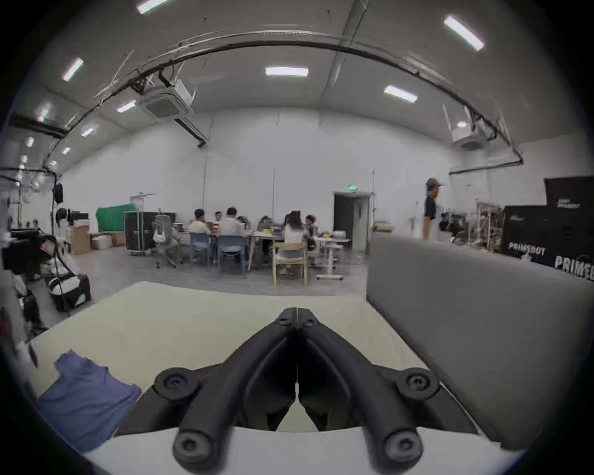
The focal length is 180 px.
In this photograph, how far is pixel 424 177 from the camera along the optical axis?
6.191 meters

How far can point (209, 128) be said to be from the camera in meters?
5.417

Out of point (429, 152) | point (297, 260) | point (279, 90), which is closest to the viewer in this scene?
point (297, 260)

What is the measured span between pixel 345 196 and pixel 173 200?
21.843 feet

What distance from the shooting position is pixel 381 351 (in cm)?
63.6

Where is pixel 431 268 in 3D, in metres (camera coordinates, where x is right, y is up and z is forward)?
(0.553, -0.126, 0.584)

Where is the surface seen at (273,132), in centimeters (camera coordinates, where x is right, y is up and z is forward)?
(-85.5, 382.8, 563.6)

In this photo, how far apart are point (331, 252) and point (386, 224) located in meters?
4.282

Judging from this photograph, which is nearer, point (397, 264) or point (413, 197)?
point (397, 264)

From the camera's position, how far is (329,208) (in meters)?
6.047

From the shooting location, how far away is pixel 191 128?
418.4 centimetres

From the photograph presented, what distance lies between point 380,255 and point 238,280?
8.353 feet

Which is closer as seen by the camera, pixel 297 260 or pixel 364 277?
pixel 297 260

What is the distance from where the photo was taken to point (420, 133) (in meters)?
5.991

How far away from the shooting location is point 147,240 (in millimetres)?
4046

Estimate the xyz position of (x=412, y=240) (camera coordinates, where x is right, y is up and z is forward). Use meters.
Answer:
(0.561, -0.014, 0.735)

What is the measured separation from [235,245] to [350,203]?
516.4 cm

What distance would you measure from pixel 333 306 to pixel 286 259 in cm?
183.1

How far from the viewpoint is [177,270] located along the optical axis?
3117 millimetres

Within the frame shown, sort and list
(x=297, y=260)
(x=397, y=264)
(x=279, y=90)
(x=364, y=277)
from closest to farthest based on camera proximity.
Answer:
1. (x=397, y=264)
2. (x=297, y=260)
3. (x=364, y=277)
4. (x=279, y=90)

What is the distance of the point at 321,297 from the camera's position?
1.273 metres

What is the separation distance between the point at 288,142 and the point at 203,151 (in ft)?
10.518

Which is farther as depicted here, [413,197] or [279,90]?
[413,197]
